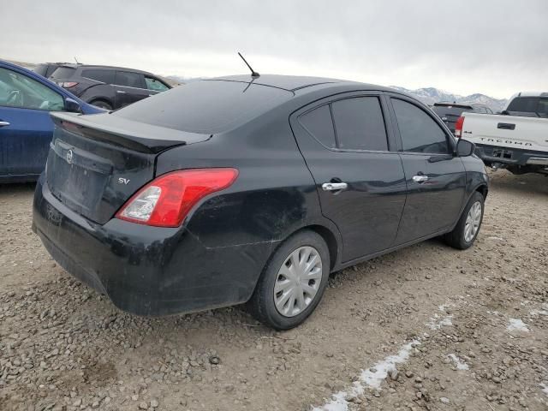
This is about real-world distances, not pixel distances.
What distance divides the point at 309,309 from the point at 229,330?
0.53 metres

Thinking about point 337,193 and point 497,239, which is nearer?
point 337,193

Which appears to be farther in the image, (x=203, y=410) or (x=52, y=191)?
(x=52, y=191)

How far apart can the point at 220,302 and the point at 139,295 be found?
440 millimetres

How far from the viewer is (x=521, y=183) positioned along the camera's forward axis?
30.8ft

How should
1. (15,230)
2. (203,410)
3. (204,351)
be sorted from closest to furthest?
(203,410) < (204,351) < (15,230)

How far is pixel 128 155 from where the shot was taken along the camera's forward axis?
87.9 inches

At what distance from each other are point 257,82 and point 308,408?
7.06ft

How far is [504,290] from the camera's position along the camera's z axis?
12.5 feet

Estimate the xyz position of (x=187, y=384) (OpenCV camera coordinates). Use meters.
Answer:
(-0.45, 0.92, 2.31)

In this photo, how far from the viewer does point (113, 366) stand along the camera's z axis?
2391 mm

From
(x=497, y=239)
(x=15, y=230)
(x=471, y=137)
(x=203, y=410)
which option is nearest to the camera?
(x=203, y=410)

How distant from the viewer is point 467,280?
3.97 metres

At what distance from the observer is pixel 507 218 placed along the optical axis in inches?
245

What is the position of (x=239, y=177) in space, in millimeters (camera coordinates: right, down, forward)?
(-182, -146, 2355)

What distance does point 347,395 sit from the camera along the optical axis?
7.69 feet

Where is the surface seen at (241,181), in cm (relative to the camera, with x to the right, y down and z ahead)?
(-17, -13, 236)

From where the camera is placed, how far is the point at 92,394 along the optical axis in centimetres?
218

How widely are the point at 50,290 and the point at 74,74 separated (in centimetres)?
889

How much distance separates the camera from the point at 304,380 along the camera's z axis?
243cm

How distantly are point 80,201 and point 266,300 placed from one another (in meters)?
1.18

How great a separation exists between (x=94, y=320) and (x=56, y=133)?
1.23 meters

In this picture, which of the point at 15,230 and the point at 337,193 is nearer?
the point at 337,193
